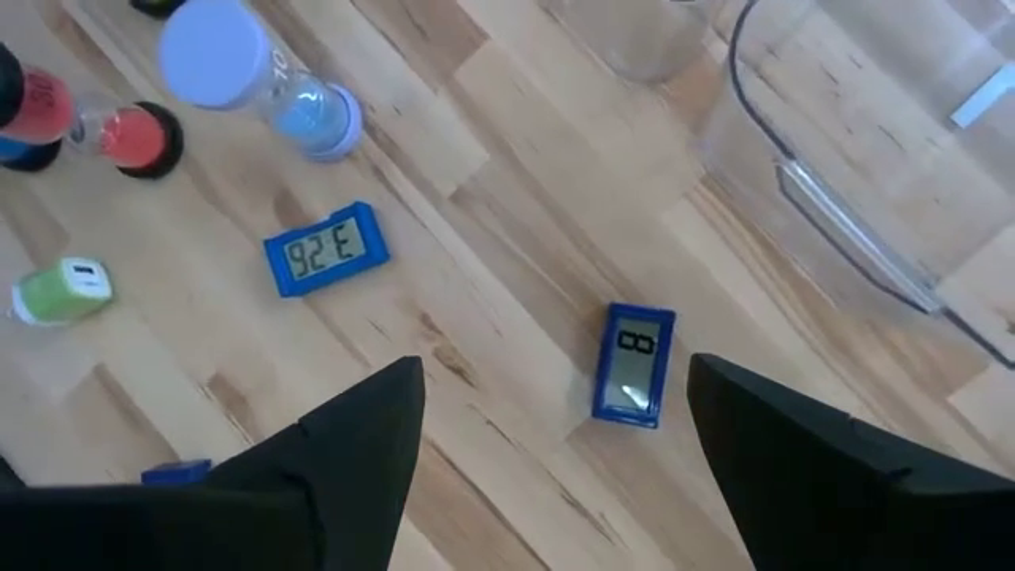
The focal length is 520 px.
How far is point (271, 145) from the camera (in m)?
0.302
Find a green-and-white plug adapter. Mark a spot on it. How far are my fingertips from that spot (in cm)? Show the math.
Where the fingertips would meet: at (567, 372), depth ~ 10.9 cm
Green-and-white plug adapter: at (64, 289), depth ~ 28.9 cm
Ahead = object depth - fingertip depth = 28.9 - 10.9 = 18.0 cm
Right of the fingertips ~ -26.9 cm
Down from the fingertips ~ -1.6 cm
Distance = sqrt(ahead**2 + right**2 + down**2) = sqrt(18.0**2 + (-26.9)**2 + (-1.6)**2) = 32.4 cm
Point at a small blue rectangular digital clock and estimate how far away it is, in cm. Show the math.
Pixel: (635, 368)
Opposite edges: (623, 422), (642, 307)
Size in pixels = sqrt((642 - 623)**2 + (422 - 307)**2) = 117 px
Real size ~ 6.1 cm
Depth = focal length * real size / size in pixels = 520 * 6.1 / 117 = 27.1 cm
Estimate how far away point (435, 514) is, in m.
0.295
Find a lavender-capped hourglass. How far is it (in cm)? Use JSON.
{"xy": [256, 80], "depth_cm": 20.2}
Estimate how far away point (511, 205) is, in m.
0.286
